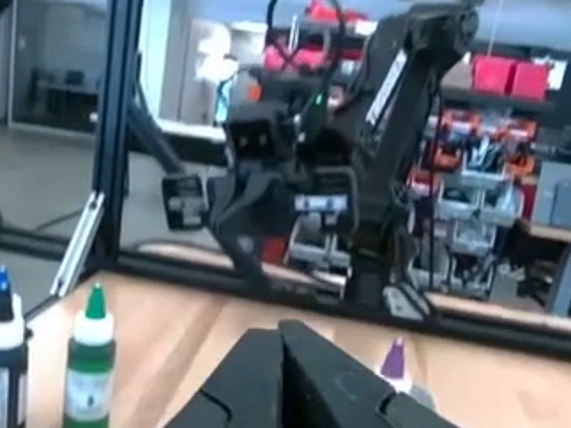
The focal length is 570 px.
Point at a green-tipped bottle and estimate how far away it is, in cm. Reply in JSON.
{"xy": [87, 402], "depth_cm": 41.4}
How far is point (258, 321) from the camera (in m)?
0.698
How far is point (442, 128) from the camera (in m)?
2.161
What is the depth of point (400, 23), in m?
0.661
